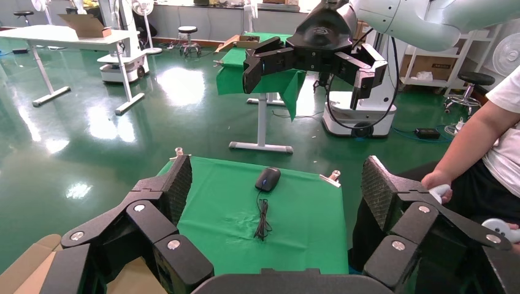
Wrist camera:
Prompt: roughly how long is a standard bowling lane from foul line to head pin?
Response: It's about 18.3 metres, or 60 feet.

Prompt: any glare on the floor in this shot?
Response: Yes, bright light reflections

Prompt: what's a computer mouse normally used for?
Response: It's used to move the pointer and click on things on a computer screen.

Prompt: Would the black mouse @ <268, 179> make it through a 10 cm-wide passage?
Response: yes

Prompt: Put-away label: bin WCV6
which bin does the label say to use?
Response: Bin WCV6

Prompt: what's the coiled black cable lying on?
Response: It's lying on a green cloth.

